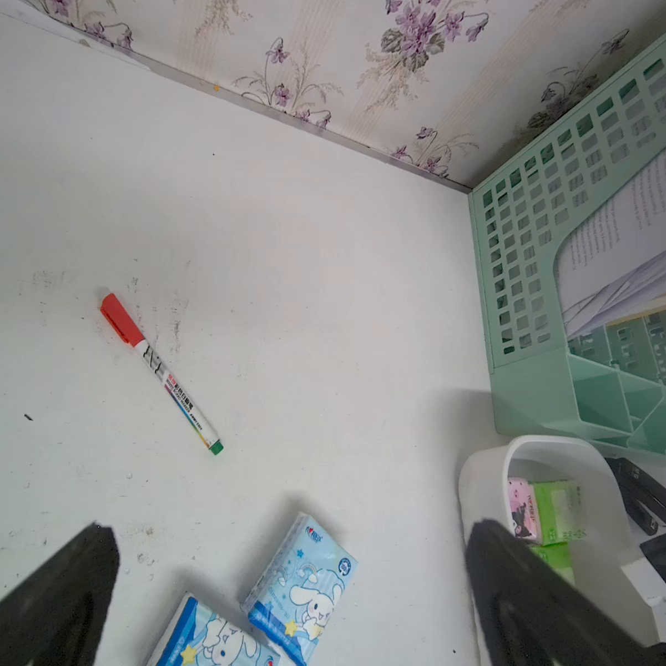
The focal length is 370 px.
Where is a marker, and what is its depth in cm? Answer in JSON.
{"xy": [114, 311], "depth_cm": 28.8}
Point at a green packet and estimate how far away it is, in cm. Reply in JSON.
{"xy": [558, 495], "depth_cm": 37.8}
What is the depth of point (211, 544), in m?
0.274
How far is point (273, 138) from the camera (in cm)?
42.6
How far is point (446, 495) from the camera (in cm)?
36.9
